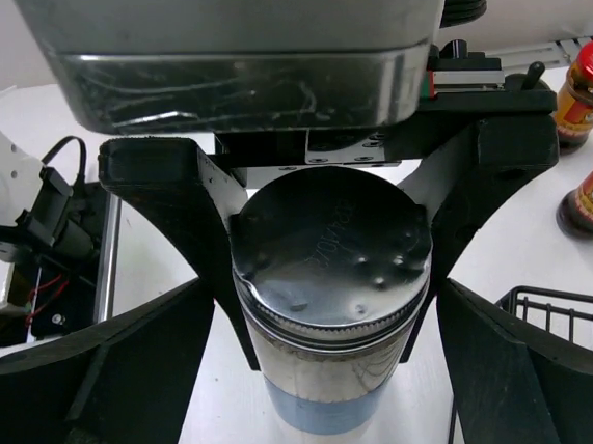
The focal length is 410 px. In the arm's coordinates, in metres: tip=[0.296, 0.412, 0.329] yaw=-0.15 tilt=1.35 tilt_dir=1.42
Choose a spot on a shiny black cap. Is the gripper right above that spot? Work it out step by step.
Shiny black cap: at (328, 289)
Where the gripper would land: (323, 286)
Gap right in the image ≈ 0.003 m
Gap up in the image ≈ -0.016 m
Image right, in the arm's axes = (cos(yaw), sin(yaw)) = (cos(-0.15), sin(-0.15)) = (0.989, -0.149)
Image up, in the arm's axes = (-sin(yaw), cos(yaw)) = (0.149, 0.989)
Move = gap right × image right + gap up × image up = 0.003 × (0.989, -0.149) + (-0.016) × (0.149, 0.989) = (0.001, -0.016) m
Goal = tip + move = (0.296, 0.412) + (0.001, -0.016) = (0.297, 0.396) m
Distance to move = √(0.001² + (-0.016)²) = 0.016 m
Lined up (within 0.02 m)? 0.016 < 0.02, so yes
